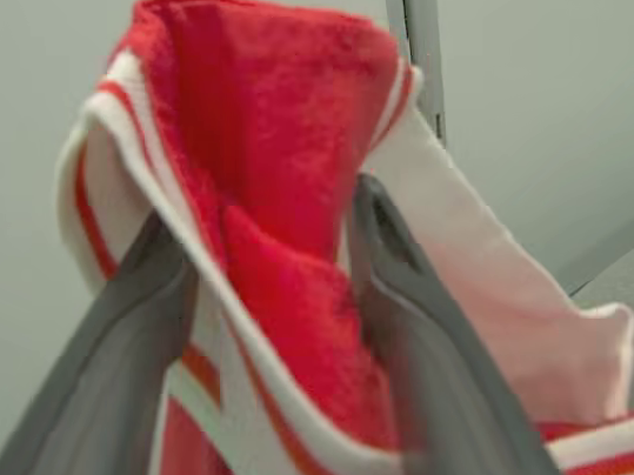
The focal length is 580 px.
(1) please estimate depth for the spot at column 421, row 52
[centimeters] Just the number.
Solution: 74.8
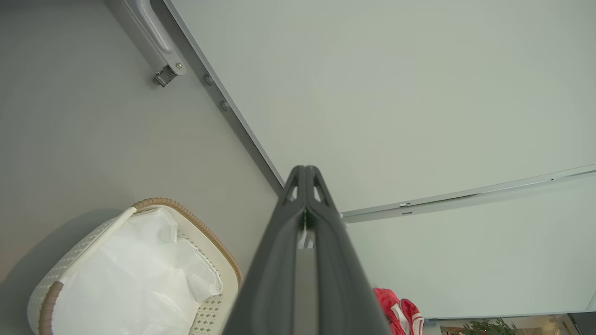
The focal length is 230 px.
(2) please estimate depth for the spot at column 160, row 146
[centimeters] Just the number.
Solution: 54.5
